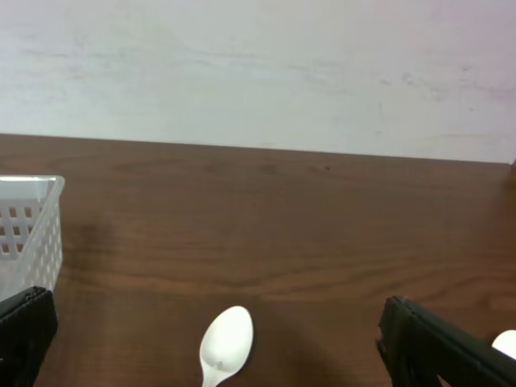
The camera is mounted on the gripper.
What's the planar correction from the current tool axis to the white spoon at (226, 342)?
0.008 m right; 0.159 m down
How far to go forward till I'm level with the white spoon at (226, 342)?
Around 0.136 m
